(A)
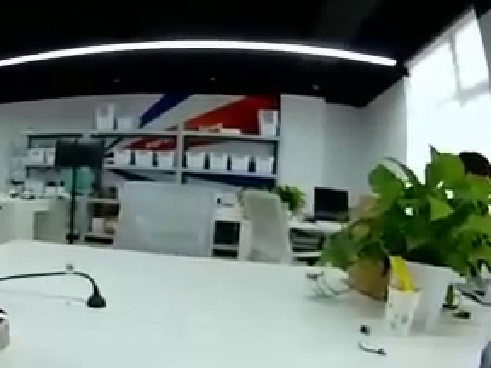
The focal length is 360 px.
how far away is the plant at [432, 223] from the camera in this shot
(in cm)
around 66 centimetres
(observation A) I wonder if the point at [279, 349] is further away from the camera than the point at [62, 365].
yes
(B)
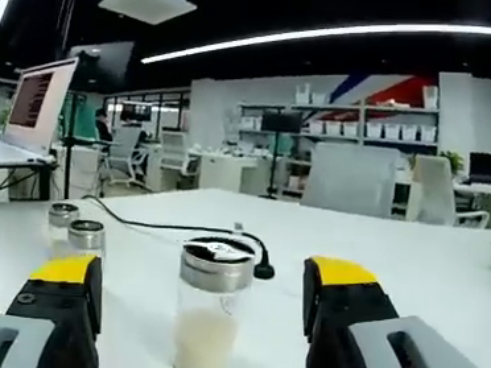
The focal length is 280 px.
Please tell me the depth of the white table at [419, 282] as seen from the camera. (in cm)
around 40 centimetres
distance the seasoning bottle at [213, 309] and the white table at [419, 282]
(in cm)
around 40 centimetres
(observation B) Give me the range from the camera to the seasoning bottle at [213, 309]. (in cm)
around 19 centimetres
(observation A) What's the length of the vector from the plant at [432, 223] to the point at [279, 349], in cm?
around 40 centimetres
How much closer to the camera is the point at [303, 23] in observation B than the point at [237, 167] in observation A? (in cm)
189 centimetres
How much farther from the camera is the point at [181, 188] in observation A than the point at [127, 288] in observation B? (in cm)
129 centimetres
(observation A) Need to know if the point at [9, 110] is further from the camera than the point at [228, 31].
yes
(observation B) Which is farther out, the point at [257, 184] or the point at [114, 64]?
the point at [257, 184]
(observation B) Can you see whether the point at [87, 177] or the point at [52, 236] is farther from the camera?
the point at [87, 177]
